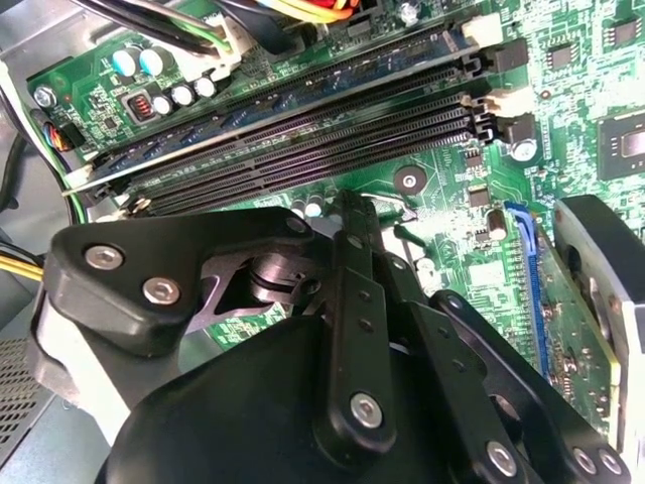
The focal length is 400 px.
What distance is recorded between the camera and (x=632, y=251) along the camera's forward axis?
0.093 meters

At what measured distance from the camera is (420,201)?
153 millimetres

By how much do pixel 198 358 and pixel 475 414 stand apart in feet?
0.591

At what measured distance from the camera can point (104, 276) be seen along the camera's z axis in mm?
70

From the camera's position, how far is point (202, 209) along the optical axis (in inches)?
6.47

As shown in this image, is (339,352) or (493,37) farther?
(493,37)

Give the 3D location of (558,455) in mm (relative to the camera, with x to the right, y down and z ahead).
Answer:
(47, 43, 78)

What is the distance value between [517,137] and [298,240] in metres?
0.068

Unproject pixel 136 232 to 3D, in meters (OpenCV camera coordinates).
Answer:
(-0.039, -0.002, 0.083)

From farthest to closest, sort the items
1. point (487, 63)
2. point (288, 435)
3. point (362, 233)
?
point (362, 233) > point (487, 63) > point (288, 435)

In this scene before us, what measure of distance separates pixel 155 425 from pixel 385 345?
0.044 meters

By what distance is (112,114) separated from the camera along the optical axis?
0.151 meters

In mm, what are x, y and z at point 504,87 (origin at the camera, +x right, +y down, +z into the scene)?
(57, -48, 124)

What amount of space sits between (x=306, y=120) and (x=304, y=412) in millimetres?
97

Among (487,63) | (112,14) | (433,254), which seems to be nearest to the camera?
(112,14)

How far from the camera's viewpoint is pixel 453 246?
0.162 meters

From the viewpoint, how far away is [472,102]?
0.375 feet

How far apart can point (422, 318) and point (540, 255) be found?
0.068 metres

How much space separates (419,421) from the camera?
0.241 feet

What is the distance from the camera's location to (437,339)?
0.293 ft

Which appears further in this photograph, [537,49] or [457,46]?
[537,49]

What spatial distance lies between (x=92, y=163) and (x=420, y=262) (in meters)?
0.133
